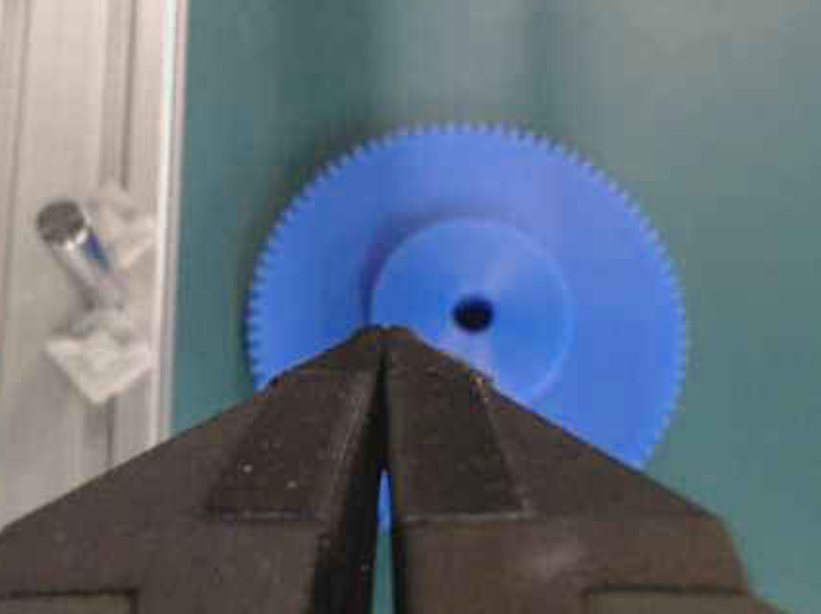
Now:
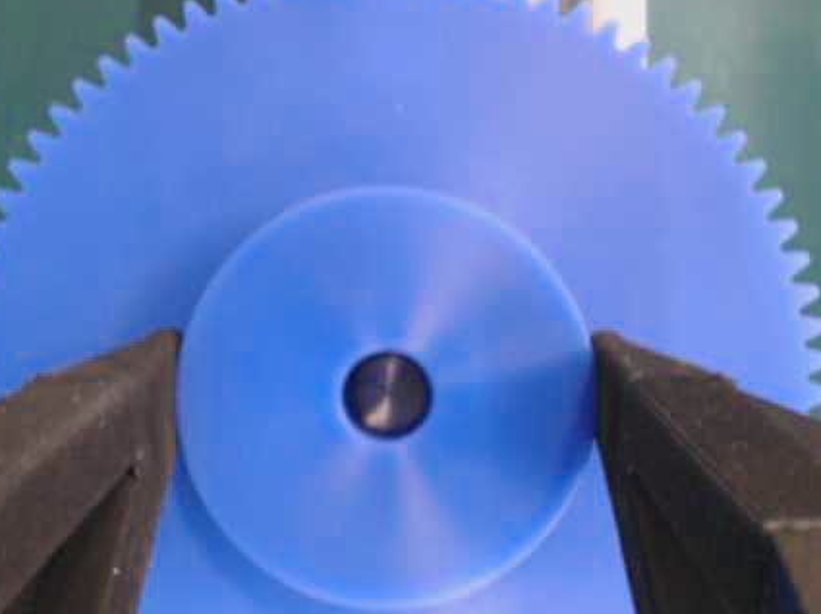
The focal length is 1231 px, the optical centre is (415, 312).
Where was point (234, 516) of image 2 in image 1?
out of view
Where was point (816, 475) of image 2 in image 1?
on the gripper
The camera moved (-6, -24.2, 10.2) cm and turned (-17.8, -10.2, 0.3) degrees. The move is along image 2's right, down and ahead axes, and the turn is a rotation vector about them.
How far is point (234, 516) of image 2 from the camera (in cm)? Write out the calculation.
Match in image 1: out of view, so can't triangulate
Depth ≈ 16.4 cm
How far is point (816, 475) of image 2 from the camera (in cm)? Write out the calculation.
Match in image 1: it moves with the camera, so can't triangulate
Depth ≈ 9.9 cm
